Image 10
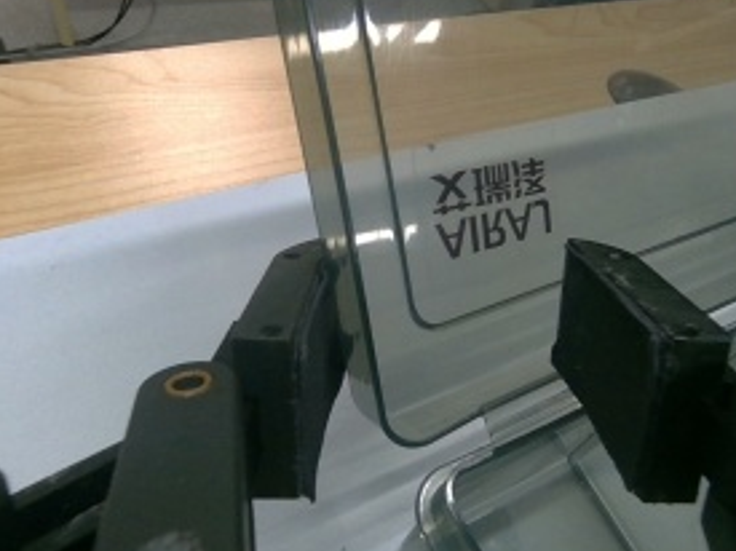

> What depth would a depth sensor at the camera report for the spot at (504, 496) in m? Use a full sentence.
The estimated depth of the spot at (504, 496) from the camera is 0.125 metres.
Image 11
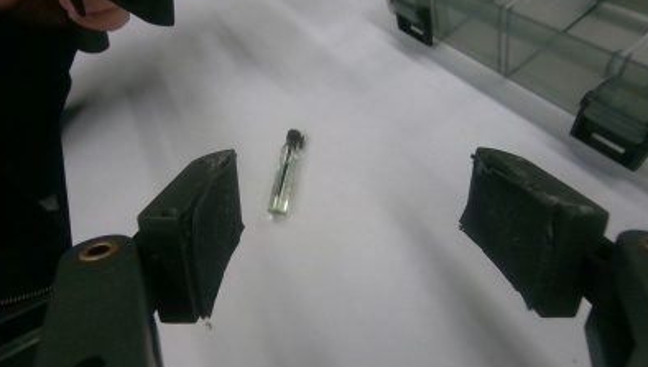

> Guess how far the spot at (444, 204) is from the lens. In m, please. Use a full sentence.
The distance from the camera to the spot at (444, 204) is 0.159 metres.
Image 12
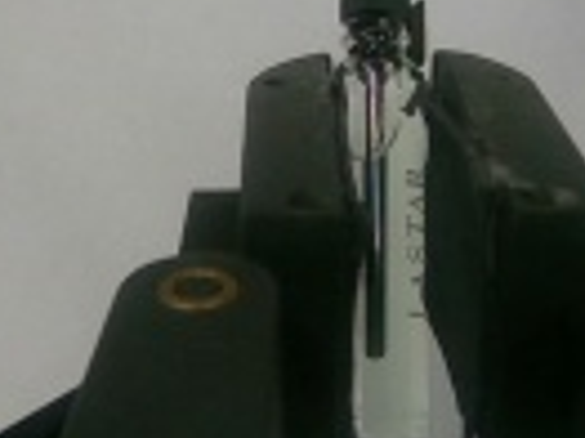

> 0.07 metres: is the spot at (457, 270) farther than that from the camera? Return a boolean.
true
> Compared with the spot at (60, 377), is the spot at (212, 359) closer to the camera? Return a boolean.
true
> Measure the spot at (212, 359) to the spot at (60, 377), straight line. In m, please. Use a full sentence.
The segment joining the spot at (212, 359) and the spot at (60, 377) has a length of 0.110 metres.
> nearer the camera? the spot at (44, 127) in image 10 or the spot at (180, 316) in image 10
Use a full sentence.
Checking the spot at (44, 127) in image 10 against the spot at (180, 316) in image 10, the one with less depth is the spot at (180, 316) in image 10.
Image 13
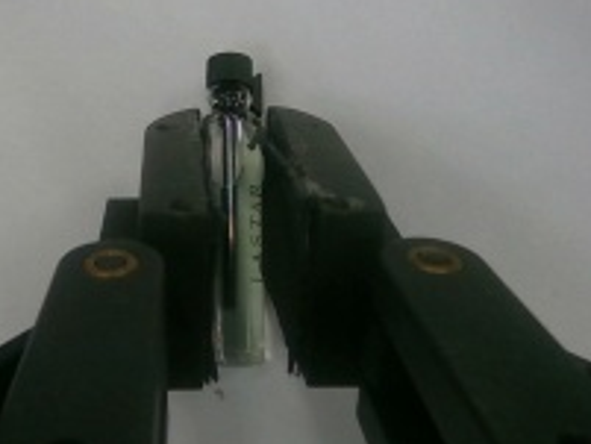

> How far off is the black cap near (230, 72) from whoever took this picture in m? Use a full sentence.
The camera is separated from the black cap near (230, 72) by 0.100 metres.
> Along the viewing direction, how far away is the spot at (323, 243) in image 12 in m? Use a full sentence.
The image puts the spot at (323, 243) in image 12 at a depth of 0.077 metres.
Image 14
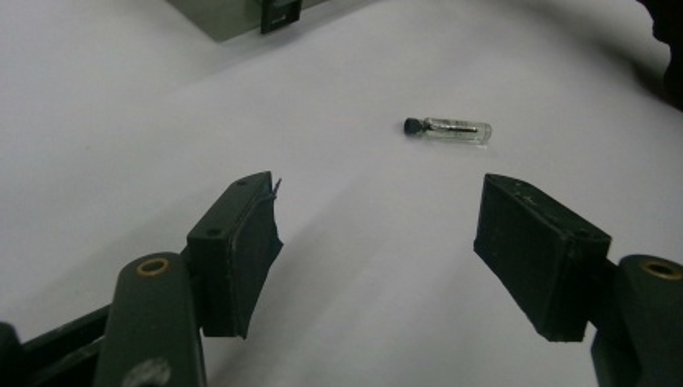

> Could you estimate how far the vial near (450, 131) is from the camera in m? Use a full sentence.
The estimated depth of the vial near (450, 131) from the camera is 0.190 metres.
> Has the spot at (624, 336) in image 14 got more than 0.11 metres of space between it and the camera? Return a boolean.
false
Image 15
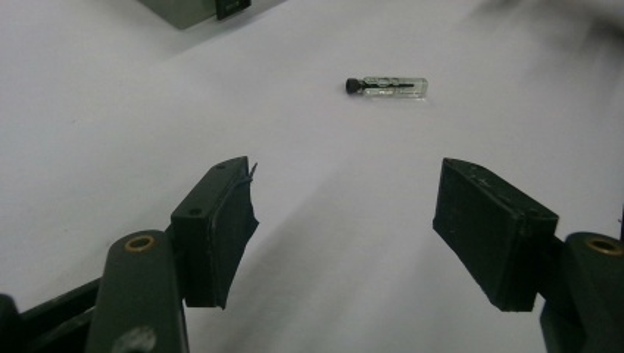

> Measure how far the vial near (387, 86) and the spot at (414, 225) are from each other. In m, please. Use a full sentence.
A string stretched from the vial near (387, 86) to the spot at (414, 225) would measure 0.089 metres.
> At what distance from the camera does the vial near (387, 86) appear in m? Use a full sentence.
The range from the camera to the vial near (387, 86) is 0.195 metres.
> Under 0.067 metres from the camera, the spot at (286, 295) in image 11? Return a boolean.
false
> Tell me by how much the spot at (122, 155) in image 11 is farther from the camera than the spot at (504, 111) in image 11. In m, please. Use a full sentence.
The spot at (122, 155) in image 11 sits deeper in the scene than the spot at (504, 111) in image 11, by 0.110 metres.
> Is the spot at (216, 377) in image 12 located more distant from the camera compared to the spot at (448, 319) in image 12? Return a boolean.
false
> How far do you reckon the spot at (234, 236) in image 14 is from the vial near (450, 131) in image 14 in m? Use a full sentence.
The Euclidean distance from the spot at (234, 236) in image 14 to the vial near (450, 131) in image 14 measures 0.152 metres.
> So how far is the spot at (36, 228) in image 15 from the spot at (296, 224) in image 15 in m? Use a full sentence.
A straight line from the spot at (36, 228) in image 15 to the spot at (296, 224) in image 15 would be 0.102 metres long.
